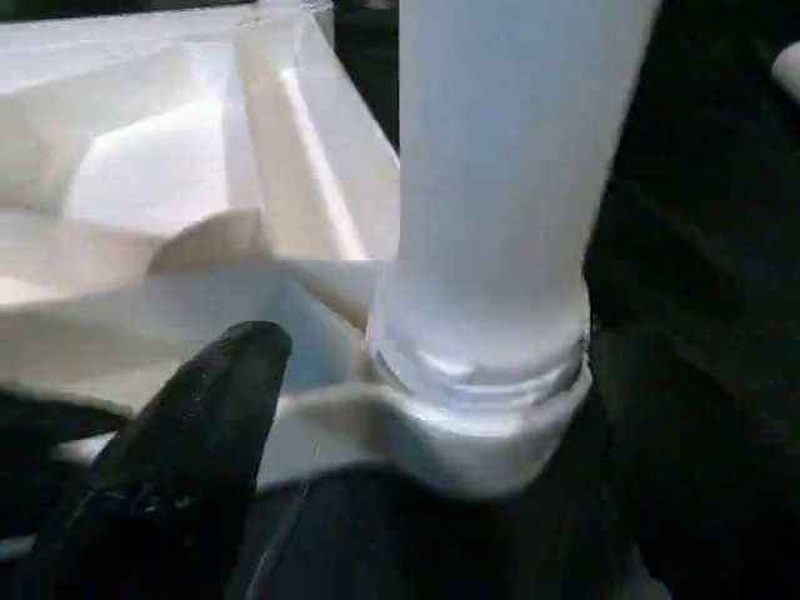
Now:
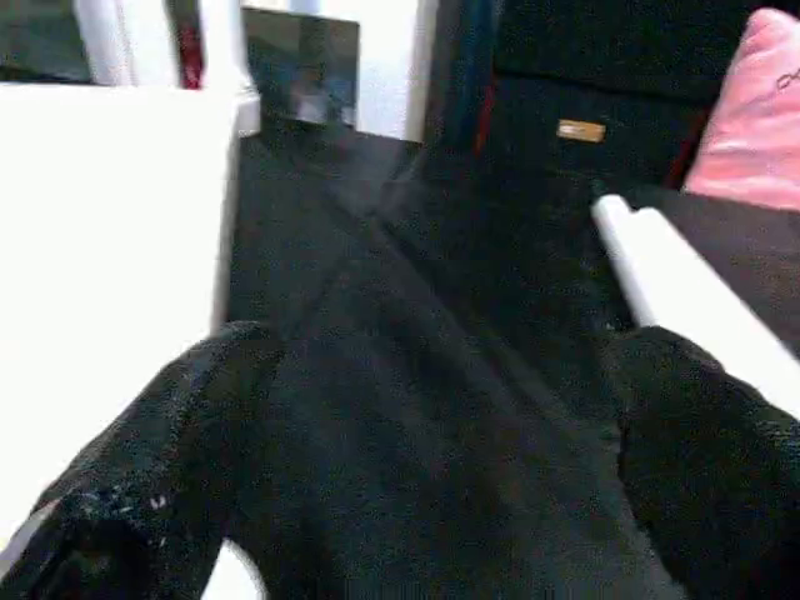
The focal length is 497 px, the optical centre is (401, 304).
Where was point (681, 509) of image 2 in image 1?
on the gripper
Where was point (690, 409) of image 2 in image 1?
on the gripper
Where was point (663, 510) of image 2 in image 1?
on the gripper
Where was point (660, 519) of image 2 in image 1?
on the gripper
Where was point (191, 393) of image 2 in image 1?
on the gripper
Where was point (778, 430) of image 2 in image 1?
on the gripper
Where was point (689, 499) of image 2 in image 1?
on the gripper
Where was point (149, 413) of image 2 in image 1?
on the gripper
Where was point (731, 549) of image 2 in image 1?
on the gripper
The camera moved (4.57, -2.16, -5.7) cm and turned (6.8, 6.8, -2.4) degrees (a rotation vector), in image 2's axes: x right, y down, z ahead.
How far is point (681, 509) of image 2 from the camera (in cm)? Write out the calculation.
In image 1: it moves with the camera, so can't triangulate
Depth by eye ~ 7.3 cm
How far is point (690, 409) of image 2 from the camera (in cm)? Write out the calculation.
In image 1: it moves with the camera, so can't triangulate
Depth by eye ~ 7.3 cm
